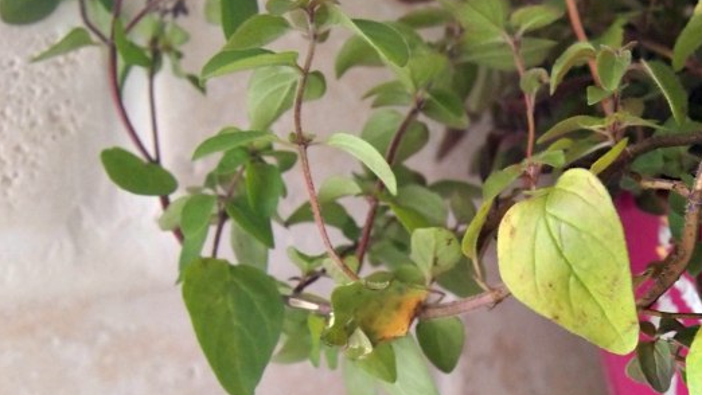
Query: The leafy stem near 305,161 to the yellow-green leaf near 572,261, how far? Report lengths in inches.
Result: 2.9
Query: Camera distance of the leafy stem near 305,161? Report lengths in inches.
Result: 16.2
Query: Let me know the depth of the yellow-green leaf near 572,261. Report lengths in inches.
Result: 14.6
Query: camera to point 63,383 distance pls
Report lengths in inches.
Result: 20.0
